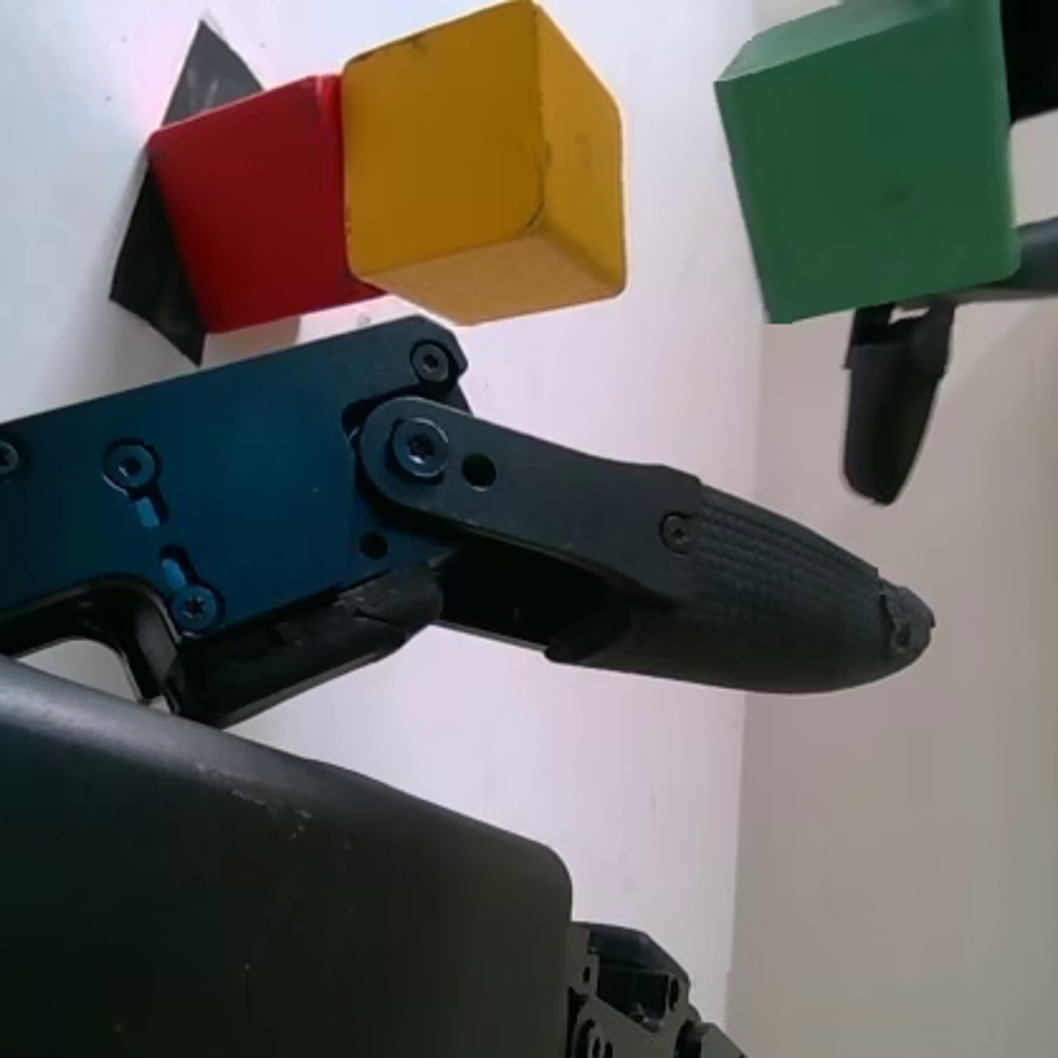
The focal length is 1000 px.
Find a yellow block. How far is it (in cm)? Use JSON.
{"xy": [482, 127], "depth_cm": 18.9}
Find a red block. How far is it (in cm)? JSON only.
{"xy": [251, 170], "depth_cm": 21.1}
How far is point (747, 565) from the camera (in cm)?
9.8
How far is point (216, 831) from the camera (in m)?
0.064
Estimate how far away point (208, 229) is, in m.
0.223
